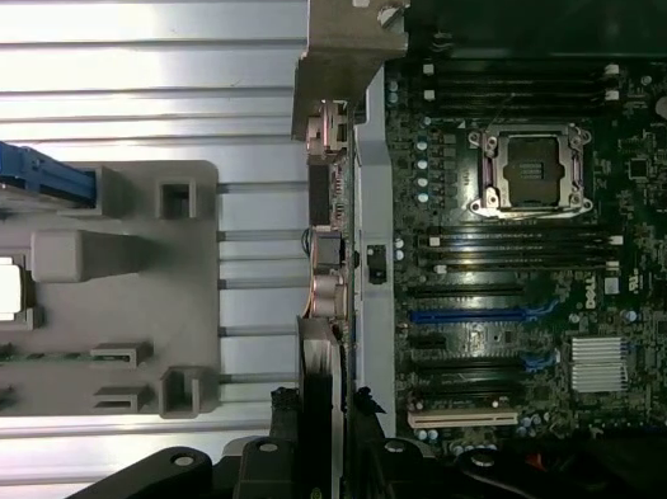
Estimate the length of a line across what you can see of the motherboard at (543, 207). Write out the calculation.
Actual size: about 30.7 cm
Opposite edges: (539, 439), (546, 63)
Size in the image = sqrt((546 - 539)^2 + (439 - 63)^2) = 376 px
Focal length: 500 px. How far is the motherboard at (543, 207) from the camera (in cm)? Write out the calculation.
Depth = focal length * actual size / size in the image = 500 * 30.7 / 376 = 40.8 cm
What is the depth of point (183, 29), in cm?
40.9
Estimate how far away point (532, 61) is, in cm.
40.1
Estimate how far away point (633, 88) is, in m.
0.408
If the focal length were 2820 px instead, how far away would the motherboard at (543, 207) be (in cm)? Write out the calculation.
Depth = focal length * actual size / size in the image = 2820 * 30.7 / 376 = 230.2 cm
